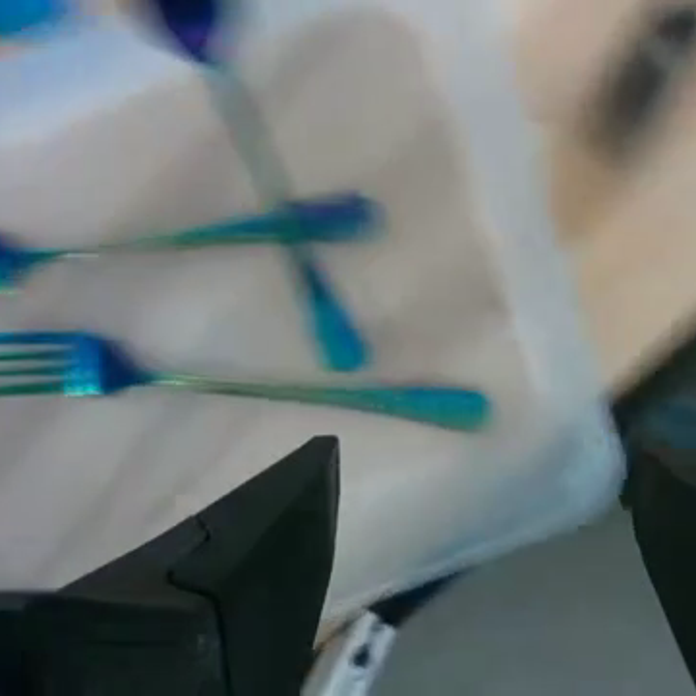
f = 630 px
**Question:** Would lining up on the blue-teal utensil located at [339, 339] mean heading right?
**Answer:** nope

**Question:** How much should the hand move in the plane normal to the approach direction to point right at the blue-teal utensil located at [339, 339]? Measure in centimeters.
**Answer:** left by 4.7 centimeters, down by 2.5 centimeters

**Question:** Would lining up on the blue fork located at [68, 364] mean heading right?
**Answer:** nope

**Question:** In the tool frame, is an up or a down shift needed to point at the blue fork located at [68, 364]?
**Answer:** down

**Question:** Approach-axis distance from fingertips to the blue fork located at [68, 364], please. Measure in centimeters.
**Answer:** approx. 12.7 centimeters

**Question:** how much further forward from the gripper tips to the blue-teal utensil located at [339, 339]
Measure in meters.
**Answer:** approx. 0.142 meters

